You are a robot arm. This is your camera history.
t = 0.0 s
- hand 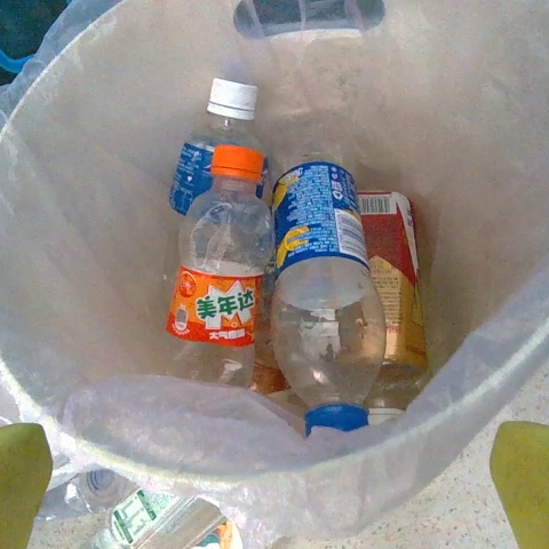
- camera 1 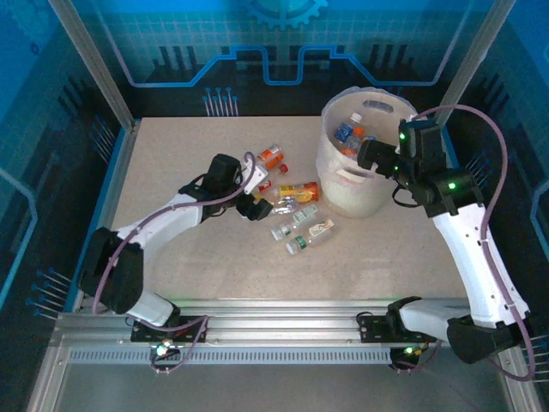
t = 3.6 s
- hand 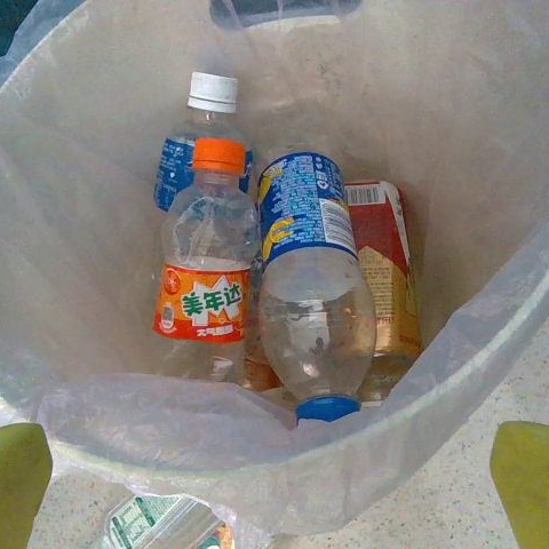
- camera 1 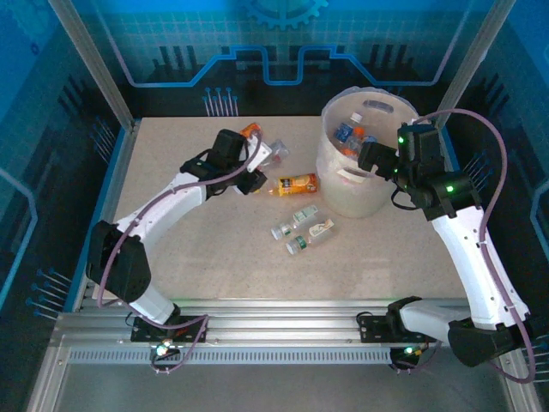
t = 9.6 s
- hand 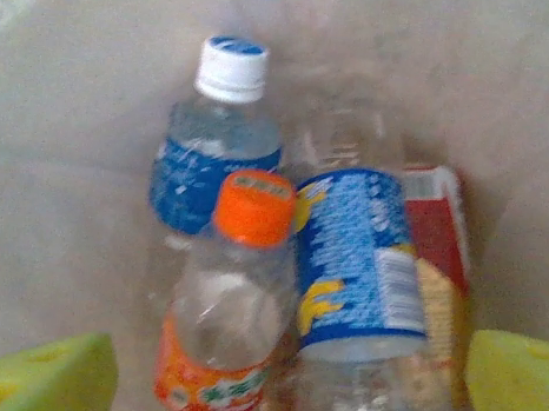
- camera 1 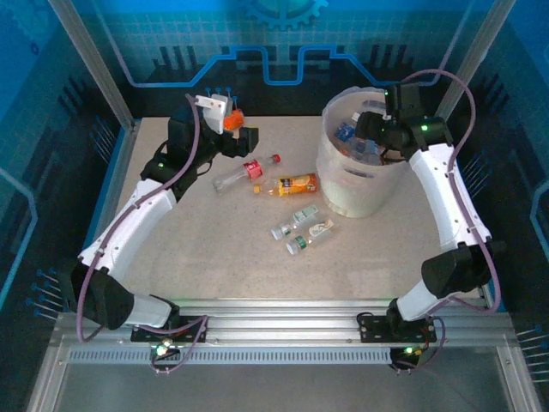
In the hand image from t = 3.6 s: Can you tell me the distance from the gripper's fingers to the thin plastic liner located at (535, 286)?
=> 3.2 inches.
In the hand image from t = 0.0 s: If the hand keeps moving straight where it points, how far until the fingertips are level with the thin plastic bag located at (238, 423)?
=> 1.7 inches.
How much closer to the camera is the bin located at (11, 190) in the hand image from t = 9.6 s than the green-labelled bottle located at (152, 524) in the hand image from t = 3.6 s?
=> 6.7 inches.
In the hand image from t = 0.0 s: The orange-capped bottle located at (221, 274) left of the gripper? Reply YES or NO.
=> YES.
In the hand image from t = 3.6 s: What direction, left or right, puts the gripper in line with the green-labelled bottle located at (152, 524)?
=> Left.
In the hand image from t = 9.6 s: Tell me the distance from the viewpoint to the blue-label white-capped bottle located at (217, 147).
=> 8.1 inches.
